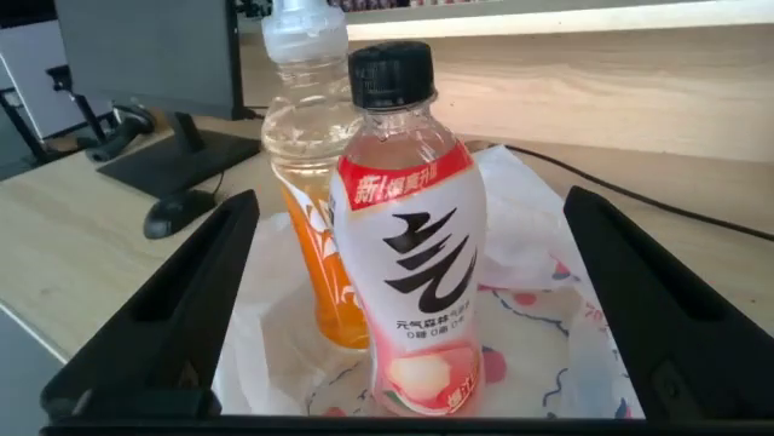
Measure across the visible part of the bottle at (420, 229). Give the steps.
Real size ≈ 5.4 cm
Edges: (334, 229), (484, 229)
Apparent size = 484 - 334 = 150 px
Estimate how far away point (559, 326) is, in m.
0.280
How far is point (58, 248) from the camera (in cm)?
46.1
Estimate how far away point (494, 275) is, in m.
0.323
